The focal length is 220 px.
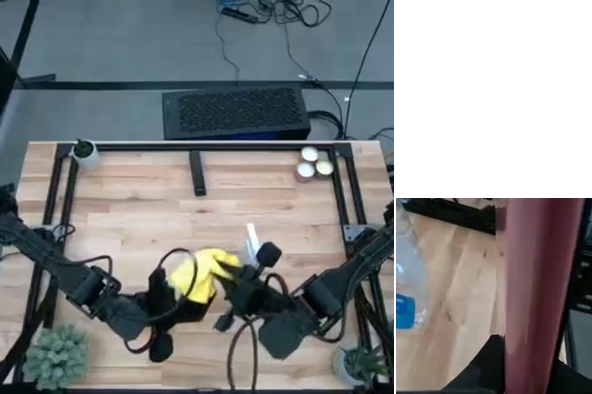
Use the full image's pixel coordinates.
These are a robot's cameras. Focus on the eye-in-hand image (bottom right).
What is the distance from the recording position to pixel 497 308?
0.42 metres

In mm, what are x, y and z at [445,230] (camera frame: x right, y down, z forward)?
(-120, -160, 541)

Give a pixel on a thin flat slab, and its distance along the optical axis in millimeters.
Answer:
[540, 271], 50 millimeters

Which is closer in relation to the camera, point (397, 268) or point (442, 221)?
point (397, 268)

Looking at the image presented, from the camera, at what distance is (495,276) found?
1.557ft

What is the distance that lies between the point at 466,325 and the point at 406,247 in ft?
0.59

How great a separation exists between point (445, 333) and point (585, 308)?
20.34 inches

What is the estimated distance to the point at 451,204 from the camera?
581 mm

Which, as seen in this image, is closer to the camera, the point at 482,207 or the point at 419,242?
the point at 419,242

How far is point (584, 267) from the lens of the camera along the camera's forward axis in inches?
24.42

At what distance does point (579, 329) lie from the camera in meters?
1.44

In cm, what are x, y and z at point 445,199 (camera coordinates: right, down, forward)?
(-12.6, -25.2, 58.0)

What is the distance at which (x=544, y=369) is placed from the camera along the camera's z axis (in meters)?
0.06

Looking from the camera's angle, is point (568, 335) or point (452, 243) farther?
point (452, 243)

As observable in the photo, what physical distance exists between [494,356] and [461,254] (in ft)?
1.45

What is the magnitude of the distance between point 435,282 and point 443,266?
2.00 inches

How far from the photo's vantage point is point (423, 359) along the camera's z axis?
1.038 feet

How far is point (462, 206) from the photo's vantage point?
59.1 cm
